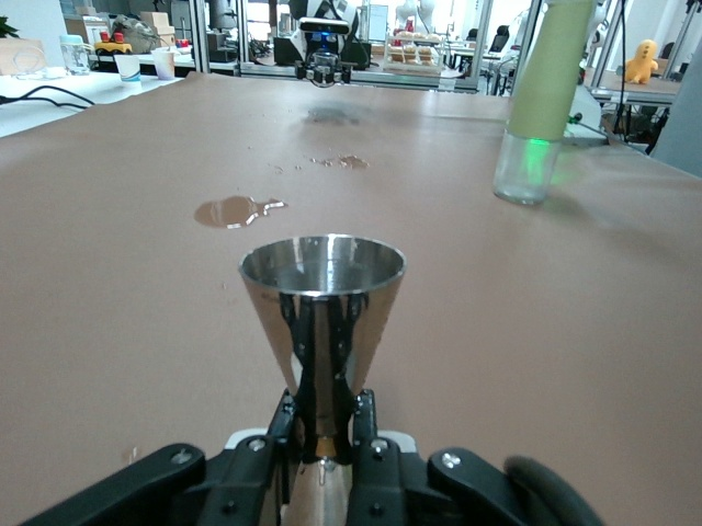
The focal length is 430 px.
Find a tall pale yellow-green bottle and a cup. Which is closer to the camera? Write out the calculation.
Tall pale yellow-green bottle: pixel (542, 103), depth ~ 51.2 cm
Cup: pixel (127, 63), depth ~ 125.6 cm
Comparison: 51.2 < 125.6
Answer: tall pale yellow-green bottle
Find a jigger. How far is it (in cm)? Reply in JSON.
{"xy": [332, 320], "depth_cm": 10.0}
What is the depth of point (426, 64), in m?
2.315
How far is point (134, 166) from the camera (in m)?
0.600
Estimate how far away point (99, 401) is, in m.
0.236
